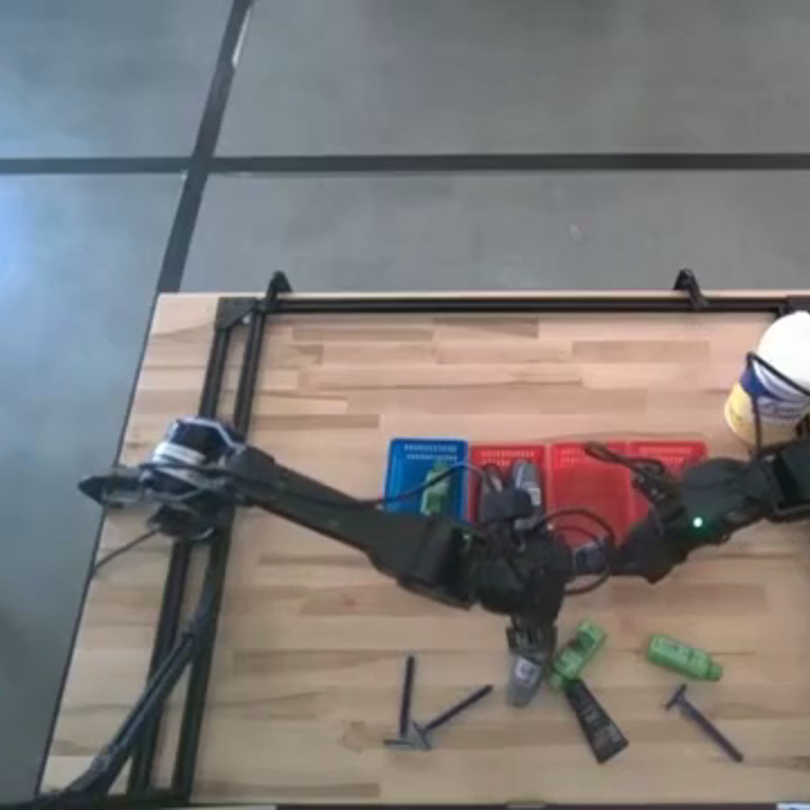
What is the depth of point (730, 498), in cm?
69.3
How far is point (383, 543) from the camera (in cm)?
66.9
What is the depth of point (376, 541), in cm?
66.9
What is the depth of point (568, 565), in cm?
75.3
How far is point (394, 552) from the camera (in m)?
0.668
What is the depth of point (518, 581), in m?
0.658
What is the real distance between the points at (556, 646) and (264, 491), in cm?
35.6
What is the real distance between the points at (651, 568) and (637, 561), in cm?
1.5
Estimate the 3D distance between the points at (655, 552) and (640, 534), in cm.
2.4
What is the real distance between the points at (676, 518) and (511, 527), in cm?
18.5
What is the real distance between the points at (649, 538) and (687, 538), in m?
0.070
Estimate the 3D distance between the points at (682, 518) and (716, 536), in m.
0.040
